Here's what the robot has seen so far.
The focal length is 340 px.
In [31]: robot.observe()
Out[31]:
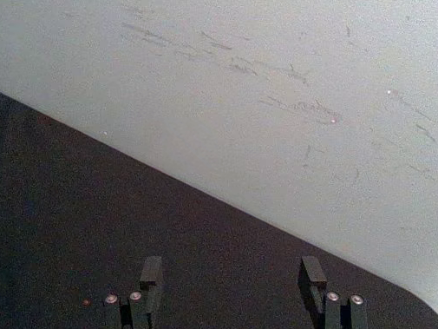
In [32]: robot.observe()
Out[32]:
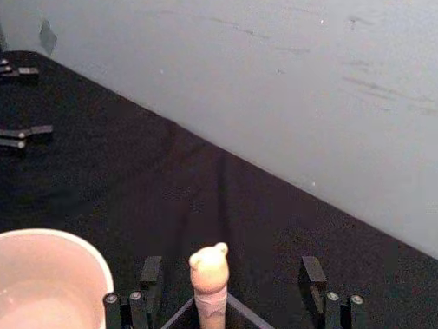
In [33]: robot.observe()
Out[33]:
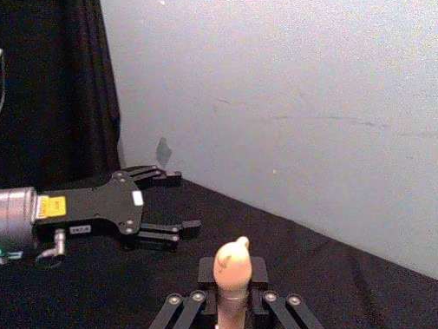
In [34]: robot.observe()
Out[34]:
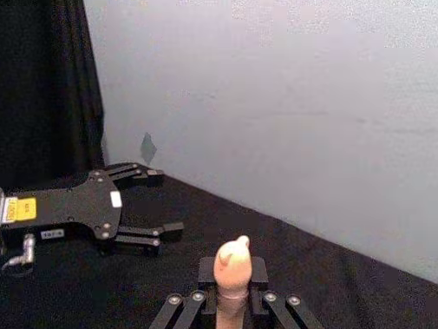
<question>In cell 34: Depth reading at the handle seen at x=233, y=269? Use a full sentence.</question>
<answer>In camera coordinates, the handle seen at x=233, y=269 has a depth of 13.8 centimeters.</answer>
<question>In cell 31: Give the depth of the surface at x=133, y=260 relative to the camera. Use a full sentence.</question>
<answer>Seen from the camera, the surface at x=133, y=260 lies at a depth of 31.5 centimeters.</answer>
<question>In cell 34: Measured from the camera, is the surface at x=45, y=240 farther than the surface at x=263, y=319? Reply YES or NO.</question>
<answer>YES</answer>
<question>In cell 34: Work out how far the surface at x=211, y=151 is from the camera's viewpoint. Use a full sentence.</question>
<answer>Looking through the camera, the surface at x=211, y=151 is about 63.5 centimeters away.</answer>
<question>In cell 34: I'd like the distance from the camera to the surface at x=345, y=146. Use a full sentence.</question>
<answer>The distance between the lens and the surface at x=345, y=146 is 44.2 centimeters.</answer>
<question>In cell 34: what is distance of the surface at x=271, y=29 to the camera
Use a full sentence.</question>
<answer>The distance between the lens and the surface at x=271, y=29 is 47.7 centimeters.</answer>
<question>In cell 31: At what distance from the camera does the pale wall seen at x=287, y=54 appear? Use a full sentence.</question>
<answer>The pale wall seen at x=287, y=54 sits 37.0 centimeters from the camera.</answer>
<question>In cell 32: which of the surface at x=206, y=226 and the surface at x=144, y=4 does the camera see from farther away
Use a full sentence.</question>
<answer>When the surface at x=206, y=226 and the surface at x=144, y=4 are compared by camera distance, the farther is the surface at x=144, y=4.</answer>
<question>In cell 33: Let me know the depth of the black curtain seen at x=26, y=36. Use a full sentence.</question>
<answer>The range from the camera to the black curtain seen at x=26, y=36 is 82.9 centimeters.</answer>
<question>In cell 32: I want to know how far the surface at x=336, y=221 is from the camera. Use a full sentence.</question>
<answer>From where the picture was taken, the surface at x=336, y=221 is about 41.5 centimeters away.</answer>
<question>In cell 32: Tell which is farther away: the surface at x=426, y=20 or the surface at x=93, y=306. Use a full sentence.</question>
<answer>Of the surface at x=426, y=20 and the surface at x=93, y=306, the camera is farther from the surface at x=426, y=20.</answer>
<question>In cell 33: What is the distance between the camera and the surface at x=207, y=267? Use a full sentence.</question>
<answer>The distance between the lens and the surface at x=207, y=267 is 14.9 centimeters.</answer>
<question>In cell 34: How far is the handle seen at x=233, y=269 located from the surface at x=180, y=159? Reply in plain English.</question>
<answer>Straight-line distance, the handle seen at x=233, y=269 to the surface at x=180, y=159: 58.7 centimeters.</answer>
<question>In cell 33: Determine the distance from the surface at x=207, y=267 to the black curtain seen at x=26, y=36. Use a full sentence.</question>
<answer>The surface at x=207, y=267 and the black curtain seen at x=26, y=36 are 90.3 centimeters apart.</answer>
